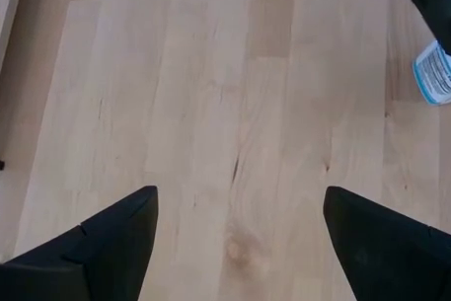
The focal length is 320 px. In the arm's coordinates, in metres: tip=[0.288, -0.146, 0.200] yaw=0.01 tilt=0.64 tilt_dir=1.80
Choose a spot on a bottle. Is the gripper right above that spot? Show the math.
Bottle: at (450, 77)
Where the gripper would land: (257, 227)
Gap right in the image ≈ 0.160 m
Gap up in the image ≈ 0.111 m
Image right, in the arm's axes = (cos(yaw), sin(yaw)) = (cos(0.01), sin(0.01)) = (1.000, 0.010)
Image up, in the arm's axes = (-sin(yaw), cos(yaw)) = (-0.010, 1.000)
Move = gap right × image right + gap up × image up = 0.160 × (1.000, 0.010) + 0.111 × (-0.010, 1.000) = (0.159, 0.113) m
New position = tip + move = (0.288, -0.146) + (0.159, 0.113) = (0.447, -0.033) m
Length of the move = √(0.159² + 0.113²) = 0.195 m
Lined up (within 0.02 m)? 0.195 ≥ 0.02, so no
